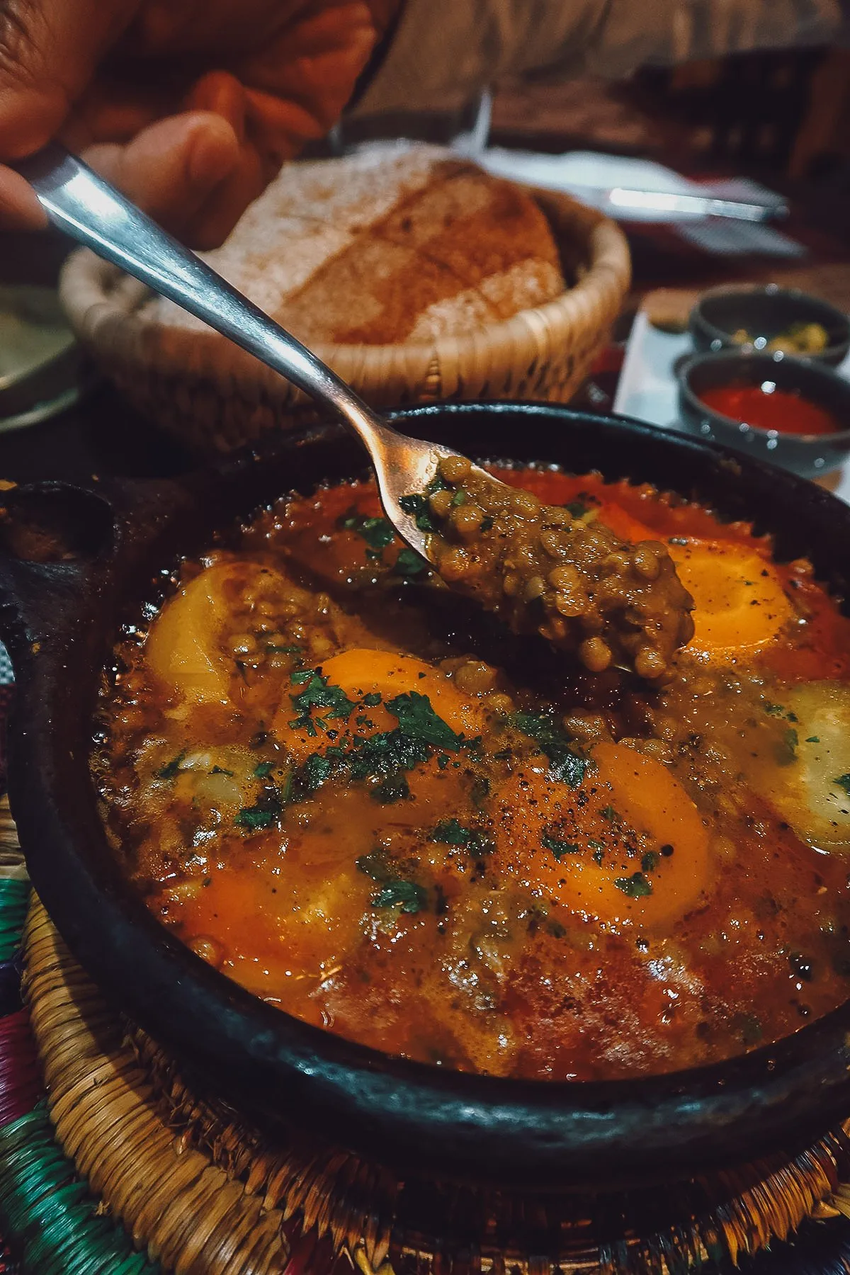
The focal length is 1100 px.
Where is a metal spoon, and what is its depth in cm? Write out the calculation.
Position in the image: (223, 315)
Endpoints: (28, 159), (491, 479)
Size in the image = sqrt((491 - 28)^2 + (479 - 159)^2) = 563 px
Actual size ≈ 14.6 cm
Depth = focal length * actual size / size in the image = 1100 * 14.6 / 563 = 28.5 cm
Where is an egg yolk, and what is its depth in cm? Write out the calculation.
Position in the image: (604, 841)
Endpoints: (494, 812), (706, 866)
Size in the image = sqrt((706 - 494)^2 + (866 - 812)^2) = 219 px
Actual size ≈ 4.7 cm
Depth = focal length * actual size / size in the image = 1100 * 4.7 / 219 = 23.6 cm
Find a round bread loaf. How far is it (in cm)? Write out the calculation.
Position in the image: (387, 251)
Endpoints: (154, 301), (552, 244)
Size in the image = sqrt((552 - 154)^2 + (301 - 244)^2) = 402 px
Actual size ≈ 15.6 cm
Depth = focal length * actual size / size in the image = 1100 * 15.6 / 402 = 42.7 cm
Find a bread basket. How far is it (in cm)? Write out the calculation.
Position in the image: (381, 375)
Endpoints: (106, 371), (618, 310)
Size in the image = sqrt((618 - 106)^2 + (371 - 310)^2) = 516 px
Actual size ≈ 17.3 cm
Depth = focal length * actual size / size in the image = 1100 * 17.3 / 516 = 36.9 cm
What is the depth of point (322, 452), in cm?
31.4
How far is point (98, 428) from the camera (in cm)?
43.0
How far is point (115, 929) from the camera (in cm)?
19.8
